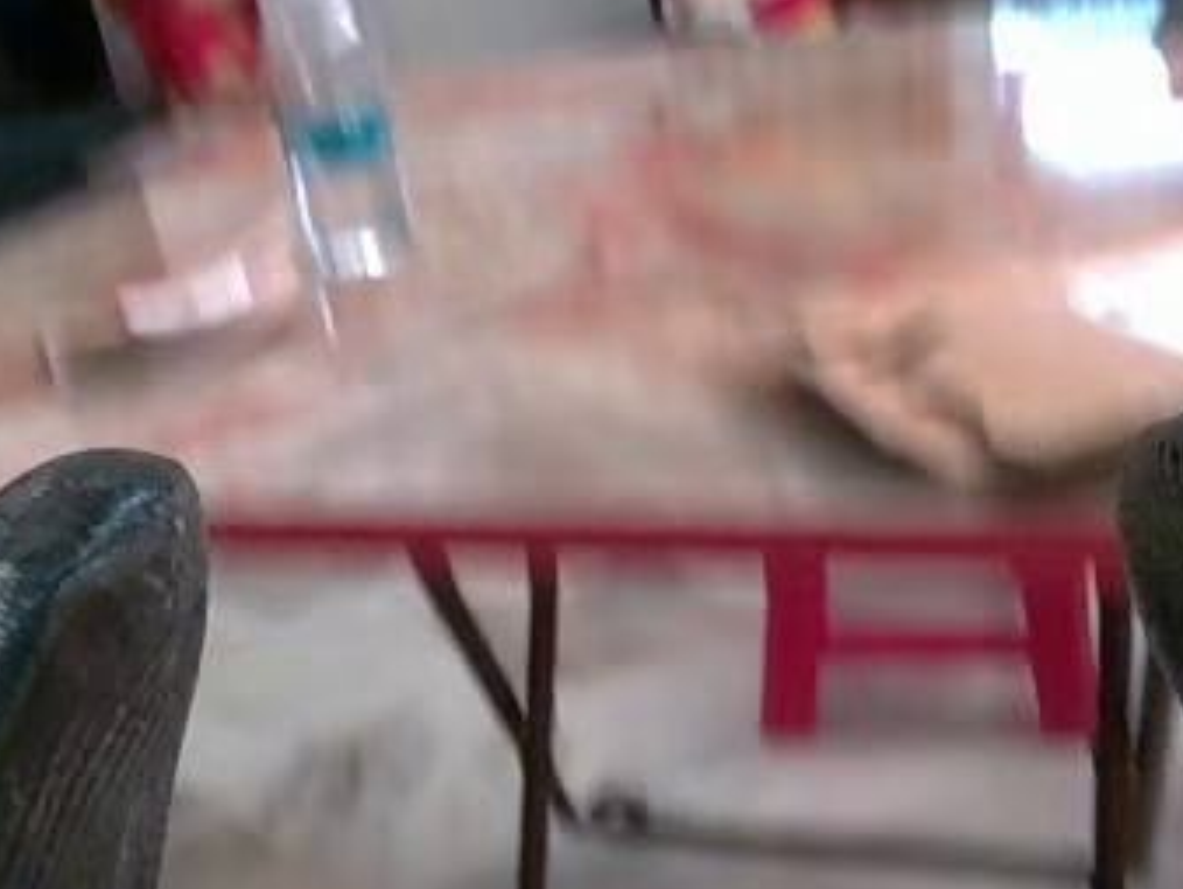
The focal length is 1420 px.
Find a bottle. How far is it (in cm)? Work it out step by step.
Pixel: (330, 82)
Endpoints: (279, 110), (386, 91)
Size in pixels = sqrt((386 - 279)**2 + (110 - 91)**2) = 109 px
True size ~ 4.9 cm
Distance from the camera = focal length * true size / size in pixels = 1420 * 4.9 / 109 = 63.8 cm
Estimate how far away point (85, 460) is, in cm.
9.1
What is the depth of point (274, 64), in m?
0.64
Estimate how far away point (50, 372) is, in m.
0.54
